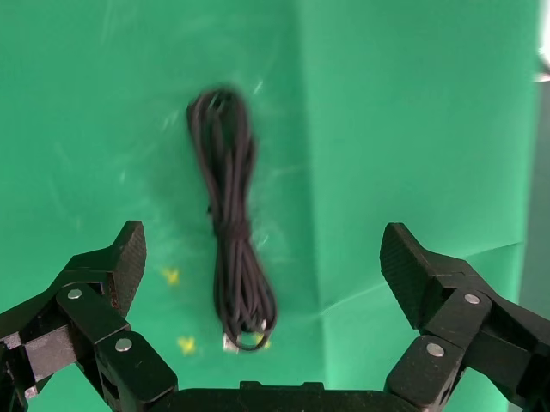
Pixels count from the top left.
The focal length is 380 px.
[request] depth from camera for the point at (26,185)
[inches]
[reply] 9.8 in
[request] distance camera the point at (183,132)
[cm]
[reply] 25.1 cm
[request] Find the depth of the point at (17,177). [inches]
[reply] 9.7 in
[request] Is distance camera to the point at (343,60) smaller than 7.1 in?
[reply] no
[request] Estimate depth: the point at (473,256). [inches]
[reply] 11.7 in
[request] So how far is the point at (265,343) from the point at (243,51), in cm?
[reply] 22.0 cm
